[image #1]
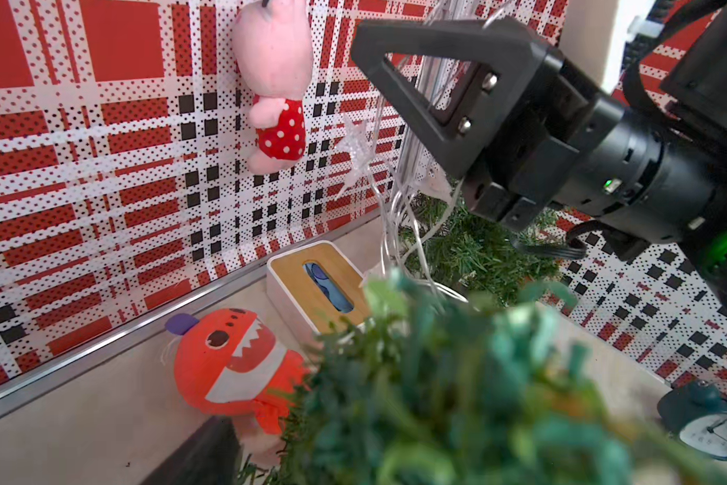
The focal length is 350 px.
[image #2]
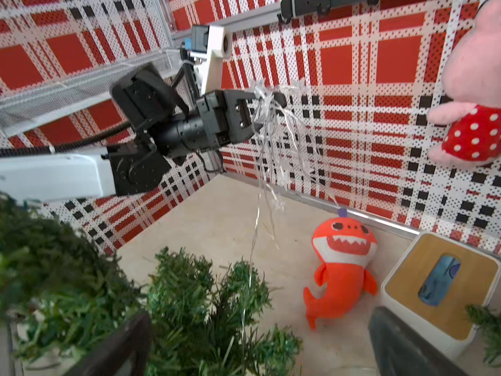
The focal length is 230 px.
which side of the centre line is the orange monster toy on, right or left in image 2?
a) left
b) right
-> b)
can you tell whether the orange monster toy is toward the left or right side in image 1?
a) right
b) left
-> b)
